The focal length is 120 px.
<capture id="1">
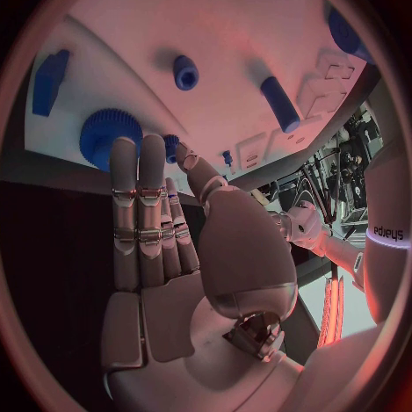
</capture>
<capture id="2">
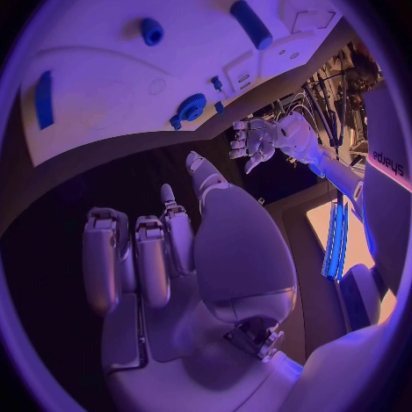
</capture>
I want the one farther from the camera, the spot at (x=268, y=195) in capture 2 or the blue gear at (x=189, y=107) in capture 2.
The spot at (x=268, y=195) in capture 2 is deeper.
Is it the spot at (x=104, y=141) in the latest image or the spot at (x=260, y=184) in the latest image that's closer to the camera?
It's the spot at (x=104, y=141) in the latest image.
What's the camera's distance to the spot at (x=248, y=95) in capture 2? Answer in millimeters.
Looks like 294 millimeters.
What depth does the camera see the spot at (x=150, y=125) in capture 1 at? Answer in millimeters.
94 millimeters.
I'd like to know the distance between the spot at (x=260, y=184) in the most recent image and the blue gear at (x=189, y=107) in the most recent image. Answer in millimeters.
Roughly 3148 millimeters in a straight line.
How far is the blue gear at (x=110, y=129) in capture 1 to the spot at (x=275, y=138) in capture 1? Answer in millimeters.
Estimated: 222 millimeters.
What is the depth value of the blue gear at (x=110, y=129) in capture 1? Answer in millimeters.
Maybe 65 millimeters.
